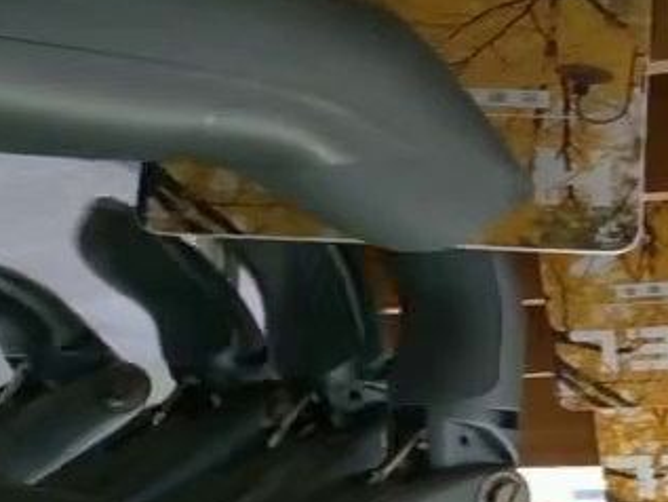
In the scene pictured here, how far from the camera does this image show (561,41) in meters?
0.129

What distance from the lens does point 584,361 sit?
0.165 m

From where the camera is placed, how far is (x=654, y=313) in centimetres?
16.1

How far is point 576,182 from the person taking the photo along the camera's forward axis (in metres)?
0.125

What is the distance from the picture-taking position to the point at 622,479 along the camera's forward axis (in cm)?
19.8

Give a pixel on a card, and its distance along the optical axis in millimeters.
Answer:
(588, 74), 127 millimeters

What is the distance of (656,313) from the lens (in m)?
0.161

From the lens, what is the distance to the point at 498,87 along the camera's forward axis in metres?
0.132

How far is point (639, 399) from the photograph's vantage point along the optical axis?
0.528ft
